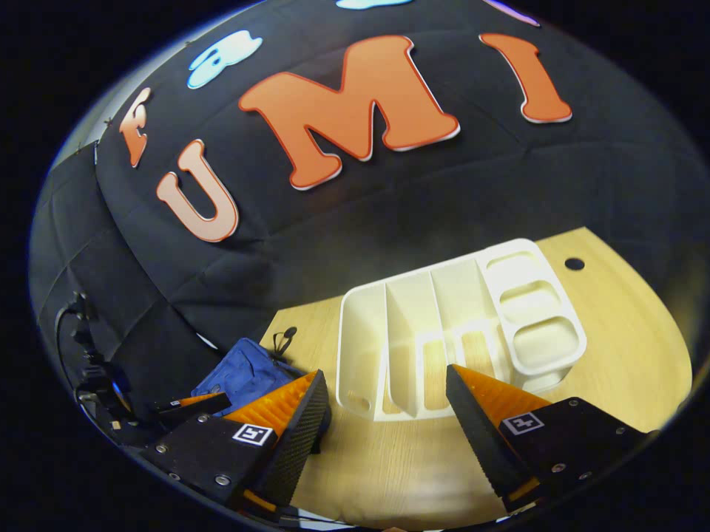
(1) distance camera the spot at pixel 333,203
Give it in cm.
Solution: 54.2 centimetres
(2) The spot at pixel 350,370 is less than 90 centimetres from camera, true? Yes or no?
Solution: yes
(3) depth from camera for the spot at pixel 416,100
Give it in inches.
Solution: 13.7 inches
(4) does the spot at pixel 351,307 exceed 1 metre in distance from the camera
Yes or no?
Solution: no
